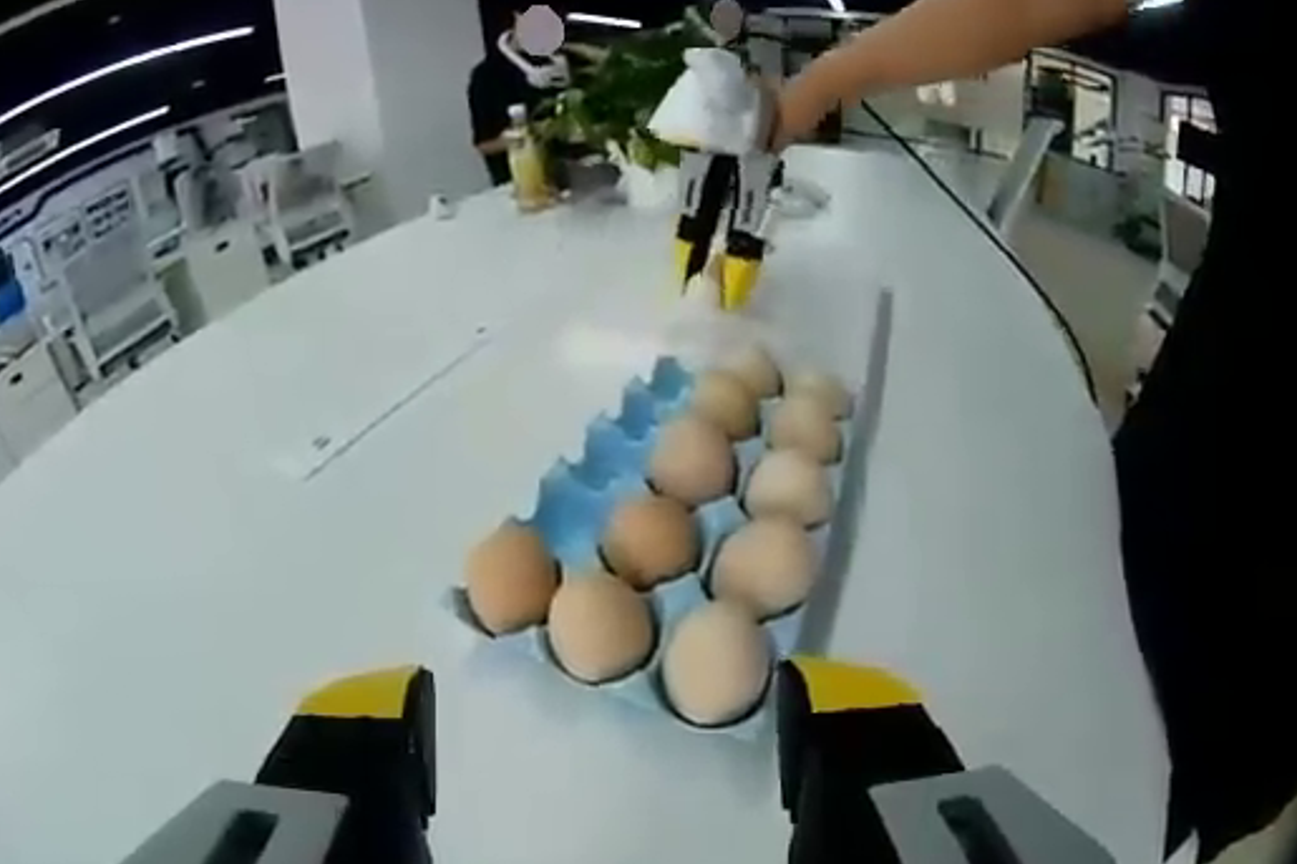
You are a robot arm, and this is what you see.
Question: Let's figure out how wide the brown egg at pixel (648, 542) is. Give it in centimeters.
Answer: Close to 4.2 centimeters.

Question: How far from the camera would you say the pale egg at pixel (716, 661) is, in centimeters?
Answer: The pale egg at pixel (716, 661) sits about 16.8 centimeters away.

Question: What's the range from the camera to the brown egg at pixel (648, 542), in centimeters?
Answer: 21.6 centimeters from the camera.

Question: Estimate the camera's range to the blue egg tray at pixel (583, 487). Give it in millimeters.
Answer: It's about 273 millimeters away.

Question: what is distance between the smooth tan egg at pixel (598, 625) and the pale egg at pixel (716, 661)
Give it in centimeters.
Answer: Around 4.6 centimeters.

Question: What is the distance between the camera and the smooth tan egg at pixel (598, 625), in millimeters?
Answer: It's about 187 millimeters away.

